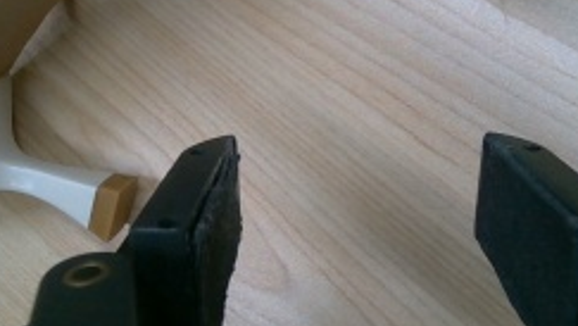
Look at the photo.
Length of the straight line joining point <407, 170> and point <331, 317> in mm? Roughly 47 mm.
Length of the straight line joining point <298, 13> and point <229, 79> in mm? Roughly 29 mm.
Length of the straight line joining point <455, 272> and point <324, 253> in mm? Roughly 36 mm.
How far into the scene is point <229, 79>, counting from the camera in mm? Roughly 156 mm.
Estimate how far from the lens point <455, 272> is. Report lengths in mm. Roughly 141 mm.
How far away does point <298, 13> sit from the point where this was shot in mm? Roughly 153 mm.
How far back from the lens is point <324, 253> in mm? Roughly 148 mm.
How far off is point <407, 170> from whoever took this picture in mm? Roughly 145 mm.
